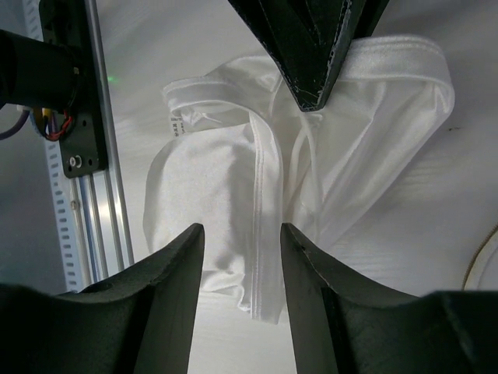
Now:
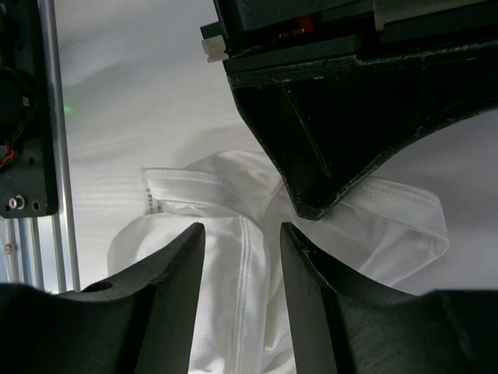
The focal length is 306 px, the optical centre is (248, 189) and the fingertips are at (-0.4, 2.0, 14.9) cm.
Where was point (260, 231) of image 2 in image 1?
[268, 126]
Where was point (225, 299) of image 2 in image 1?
[240, 199]
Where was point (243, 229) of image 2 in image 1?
[255, 133]
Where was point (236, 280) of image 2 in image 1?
[252, 184]
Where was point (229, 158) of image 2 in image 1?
[236, 67]
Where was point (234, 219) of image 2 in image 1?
[246, 125]
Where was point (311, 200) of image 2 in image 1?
[308, 84]
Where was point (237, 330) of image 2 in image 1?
[255, 232]
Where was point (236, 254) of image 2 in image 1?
[251, 160]
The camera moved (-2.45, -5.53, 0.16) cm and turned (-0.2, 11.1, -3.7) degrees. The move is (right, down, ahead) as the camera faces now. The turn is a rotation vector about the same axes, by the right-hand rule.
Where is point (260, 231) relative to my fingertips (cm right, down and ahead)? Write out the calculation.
Match in image 1: (268, 126)
Lens distortion: small
Without the rotation = (268, 126) rotated by (0.2, -11.1, 3.7) degrees = (213, 124)
Shift in y = 124 - 231 = -107 px
Pixels from centre = 124 - 189 = -65 px
Depth = (focal length * move down - pixels from centre * move ahead) / shift = (306 * (-5.53) - (-65) * 0.16) / (-107) = (-1692.18 - (-10.4)) / (-107) = -1681.78 / (-107) = 15.7 cm
Right of the camera = (x - centre x) * depth / focal length = (260 - 248) * 15.7 / 306 = 0.6 cm
Down from the camera = (y - centre y) * depth / focal length = (231 - 189) * 15.7 / 306 = 2.2 cm
Offset = (right, down, depth) - fingertips = (0.6, 2.2, 15.7) - (-0.4, 2.0, 14.9) = (1.0, 0.2, 0.8) cm
Would closing now pinch that exact spot? yes
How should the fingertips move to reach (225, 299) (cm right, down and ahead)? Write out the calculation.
Match in image 1: (240, 199)
Lens distortion: small
Without the rotation = (240, 199) rotated by (0.2, -11.1, 3.7) degrees = (179, 196)
Shift in y = 196 - 299 = -103 px
Pixels from centre = 196 - 189 = 7 px
Depth = (focal length * move down - pixels from centre * move ahead) / shift = (306 * (-5.53) - 7 * 0.16) / (-103) = (-1692.18 - 1.12) / (-103) = -1693.3 / (-103) = 16.4 cm
Right of the camera = (x - centre x) * depth / focal length = (225 - 248) * 16.4 / 306 = -1.2 cm
Down from the camera = (y - centre y) * depth / focal length = (299 - 189) * 16.4 / 306 = 5.9 cm
Offset = (right, down, depth) - fingertips = (-1.2, 5.9, 16.4) - (-0.4, 2.0, 14.9) = (-0.8, 3.9, 1.5) cm
Would closing now pinch that exact spot? no
